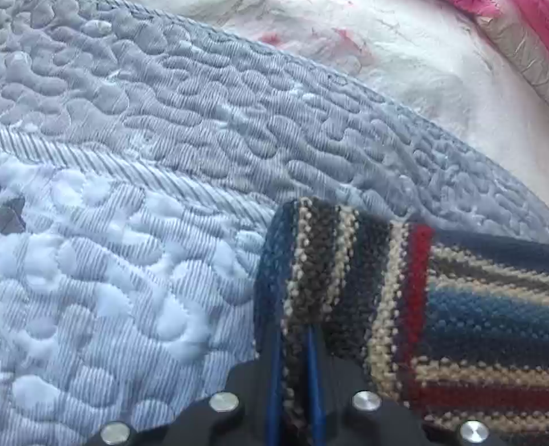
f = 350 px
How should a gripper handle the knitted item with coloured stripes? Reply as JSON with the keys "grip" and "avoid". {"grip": "pinch a fold of the fabric gently but firmly and lift slowly", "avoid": "snagging or pulling the knit stitches"}
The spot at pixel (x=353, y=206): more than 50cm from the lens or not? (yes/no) no
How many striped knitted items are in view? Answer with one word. One
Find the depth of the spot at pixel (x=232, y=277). ~15.9cm
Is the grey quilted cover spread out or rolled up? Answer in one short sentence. The grey quilted cover is spread out.
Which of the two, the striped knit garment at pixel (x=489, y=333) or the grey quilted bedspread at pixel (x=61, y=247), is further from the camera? the grey quilted bedspread
